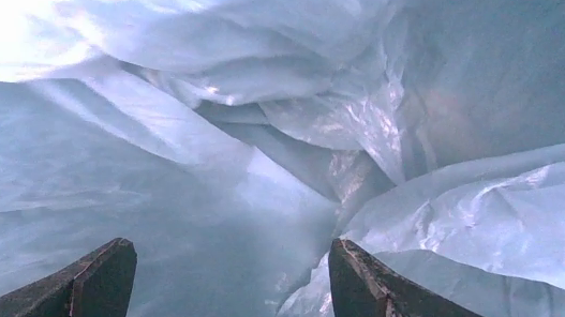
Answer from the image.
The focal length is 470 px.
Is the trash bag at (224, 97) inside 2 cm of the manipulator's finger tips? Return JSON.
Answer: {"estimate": false}
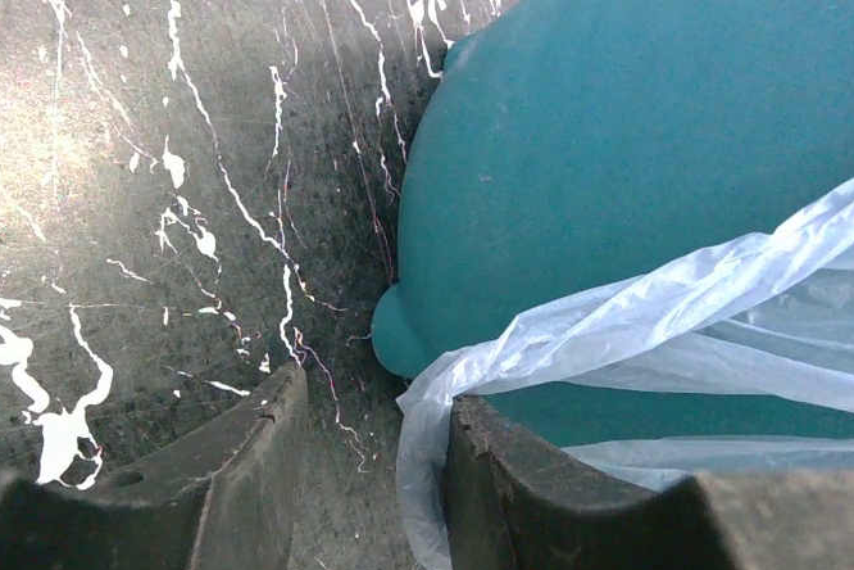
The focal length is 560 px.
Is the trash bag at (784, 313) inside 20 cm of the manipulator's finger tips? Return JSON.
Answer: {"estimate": true}
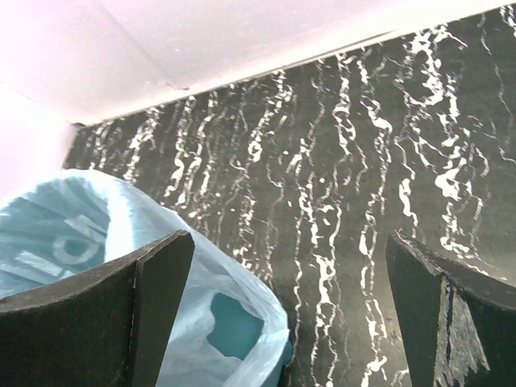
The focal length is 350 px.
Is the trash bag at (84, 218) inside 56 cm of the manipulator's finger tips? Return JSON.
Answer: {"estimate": true}
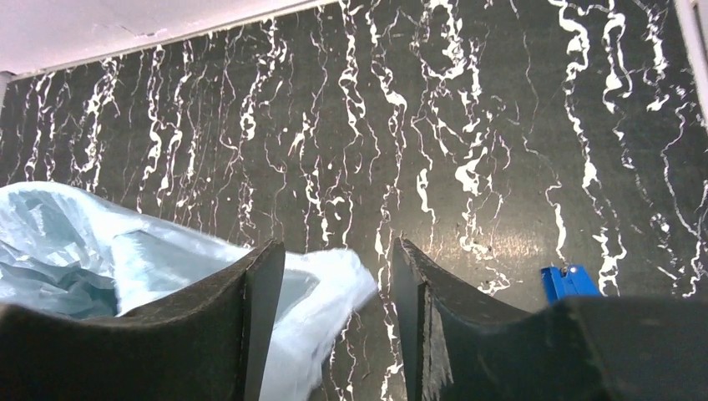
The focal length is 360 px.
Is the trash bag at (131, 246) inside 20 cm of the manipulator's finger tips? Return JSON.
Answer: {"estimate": true}
